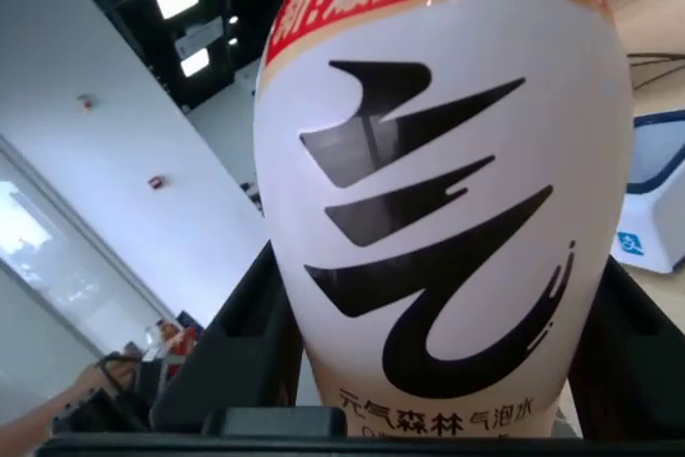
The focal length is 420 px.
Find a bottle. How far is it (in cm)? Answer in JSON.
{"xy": [444, 107], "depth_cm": 5.7}
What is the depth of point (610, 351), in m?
0.078
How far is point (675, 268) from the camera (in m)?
0.289
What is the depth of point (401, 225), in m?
0.062
